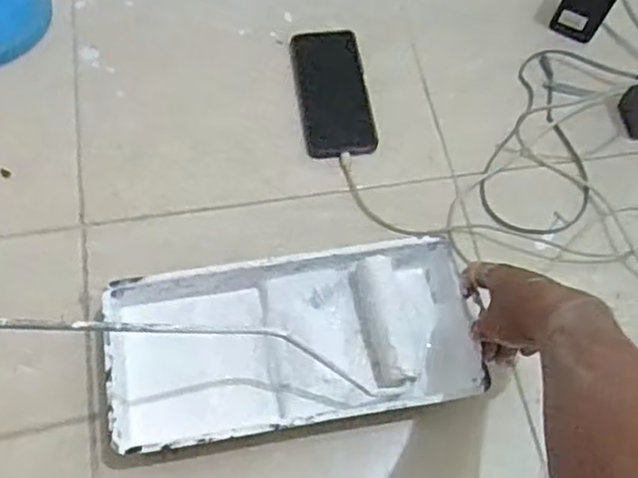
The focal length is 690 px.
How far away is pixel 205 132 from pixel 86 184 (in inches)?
5.64

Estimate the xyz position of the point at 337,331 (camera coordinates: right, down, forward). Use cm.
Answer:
(1.7, 8.6, 63.5)

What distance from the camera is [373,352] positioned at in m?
0.622

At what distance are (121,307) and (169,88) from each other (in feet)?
0.958

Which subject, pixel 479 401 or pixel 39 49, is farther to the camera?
pixel 39 49

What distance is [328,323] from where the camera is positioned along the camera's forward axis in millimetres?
640

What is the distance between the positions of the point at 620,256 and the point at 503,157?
0.161 m

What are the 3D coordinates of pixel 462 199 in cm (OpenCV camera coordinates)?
(15.6, -4.3, 75.3)

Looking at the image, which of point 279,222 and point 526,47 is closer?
point 279,222

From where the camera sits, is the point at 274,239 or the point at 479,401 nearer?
the point at 479,401

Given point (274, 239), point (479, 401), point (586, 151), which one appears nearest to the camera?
point (479, 401)

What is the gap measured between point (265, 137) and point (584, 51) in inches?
16.18

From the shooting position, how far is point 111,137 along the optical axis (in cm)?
75.9

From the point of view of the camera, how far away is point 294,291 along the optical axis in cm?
65.2

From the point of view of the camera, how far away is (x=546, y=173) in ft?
2.519

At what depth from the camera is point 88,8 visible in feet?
2.730

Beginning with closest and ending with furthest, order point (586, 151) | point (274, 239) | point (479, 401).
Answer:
point (479, 401) → point (274, 239) → point (586, 151)

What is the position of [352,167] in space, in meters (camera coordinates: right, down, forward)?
(0.036, -0.079, 0.762)

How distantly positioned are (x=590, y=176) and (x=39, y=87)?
24.79 inches

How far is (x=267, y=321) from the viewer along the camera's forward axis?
0.643 meters

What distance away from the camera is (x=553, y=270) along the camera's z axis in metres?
0.726

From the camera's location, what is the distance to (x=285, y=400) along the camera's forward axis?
0.622 meters

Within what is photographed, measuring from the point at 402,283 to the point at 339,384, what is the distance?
4.56 inches
